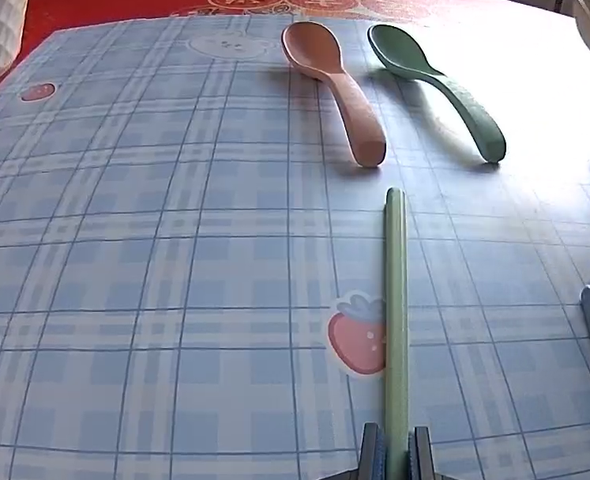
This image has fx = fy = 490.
Question: Who is nearer to the camera, the spot at pixel (217, 335) or the spot at pixel (234, 73)?
Answer: spot at pixel (217, 335)

Question: How far away from the viewer does the spot at pixel (494, 345) sit (centimeters)? No need to be exact. Leave out the unit.
Answer: 15

Question: In this picture, how far from the camera is the spot at pixel (509, 217) (centimeters)? No need to be exact. Leave out the unit.
Answer: 20

